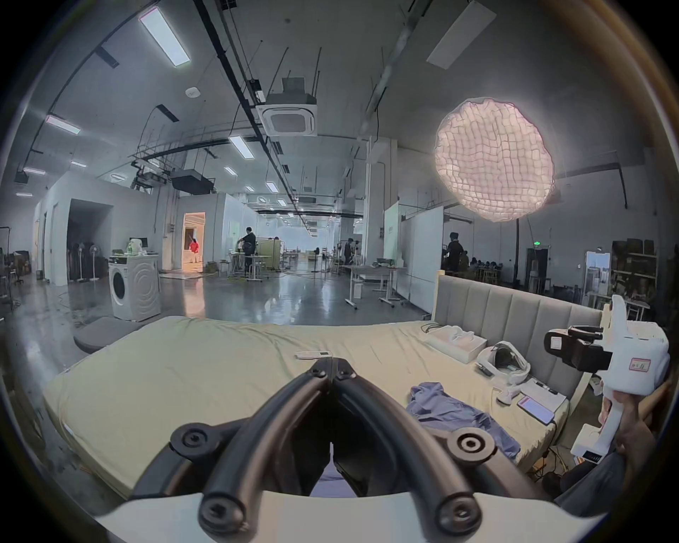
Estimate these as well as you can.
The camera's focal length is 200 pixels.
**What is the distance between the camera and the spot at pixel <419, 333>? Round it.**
4 feet

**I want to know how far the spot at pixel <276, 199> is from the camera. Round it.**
24 feet

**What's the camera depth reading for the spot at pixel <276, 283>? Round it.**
18 feet

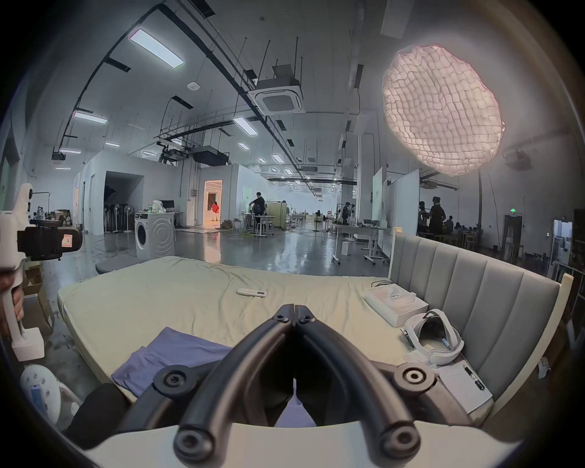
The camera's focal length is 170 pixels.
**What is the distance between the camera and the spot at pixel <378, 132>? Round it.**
18 feet

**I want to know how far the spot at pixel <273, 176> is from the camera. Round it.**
26 feet

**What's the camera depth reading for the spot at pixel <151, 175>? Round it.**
18 feet

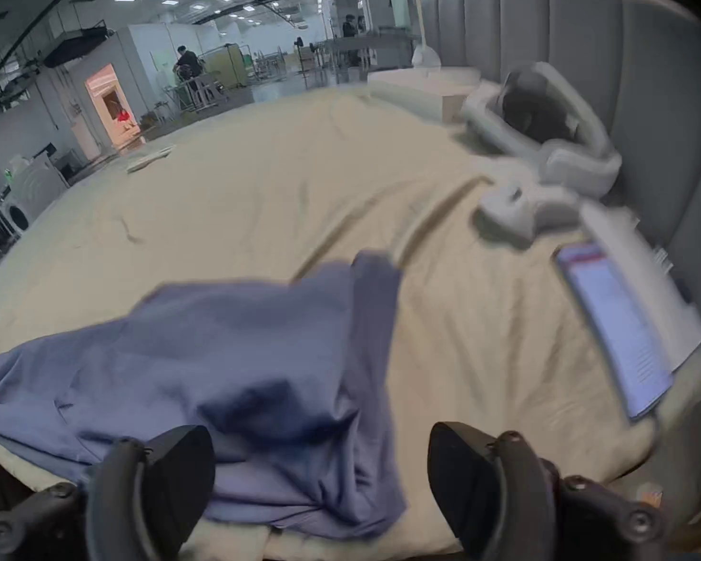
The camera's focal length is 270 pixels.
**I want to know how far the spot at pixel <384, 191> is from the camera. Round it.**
1 foot

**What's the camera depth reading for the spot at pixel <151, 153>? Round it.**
2 feet

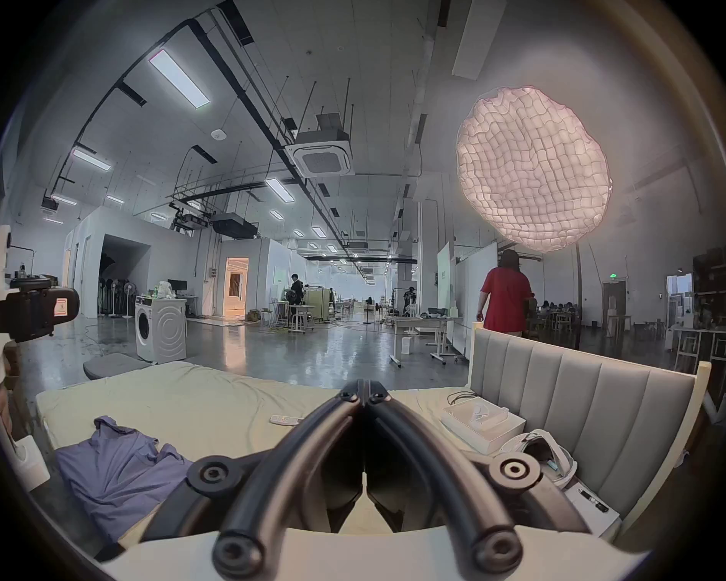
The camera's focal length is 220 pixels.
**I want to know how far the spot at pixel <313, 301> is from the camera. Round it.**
23 feet

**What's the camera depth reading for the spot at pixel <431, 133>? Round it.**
14 feet

